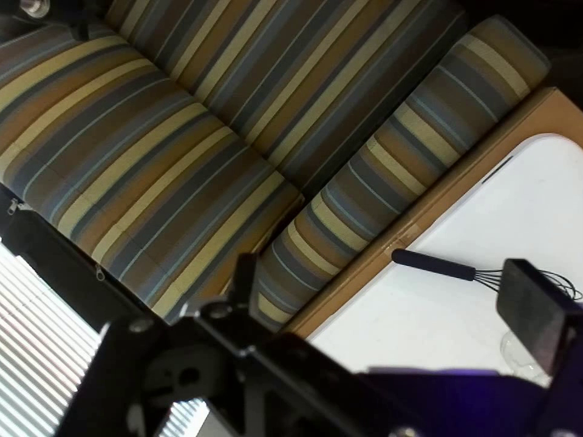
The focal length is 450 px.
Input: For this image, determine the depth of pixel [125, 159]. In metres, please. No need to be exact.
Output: 0.81
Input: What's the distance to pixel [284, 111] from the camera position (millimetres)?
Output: 959
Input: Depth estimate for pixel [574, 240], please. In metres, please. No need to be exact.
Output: 0.64
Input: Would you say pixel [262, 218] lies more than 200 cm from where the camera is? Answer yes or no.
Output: no
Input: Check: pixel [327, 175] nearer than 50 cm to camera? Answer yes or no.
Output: no
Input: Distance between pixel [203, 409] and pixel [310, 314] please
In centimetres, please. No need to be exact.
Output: 63
